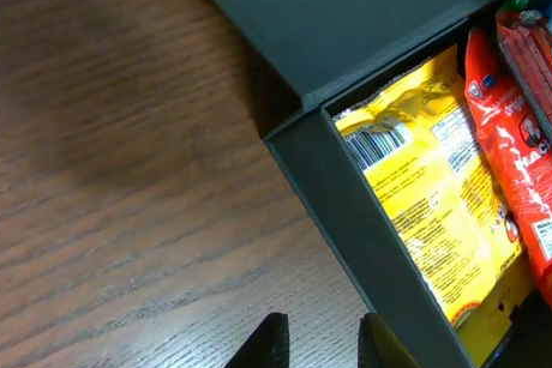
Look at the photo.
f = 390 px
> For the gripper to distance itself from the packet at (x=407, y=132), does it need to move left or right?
Left
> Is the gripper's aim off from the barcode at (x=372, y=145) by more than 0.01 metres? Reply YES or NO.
YES
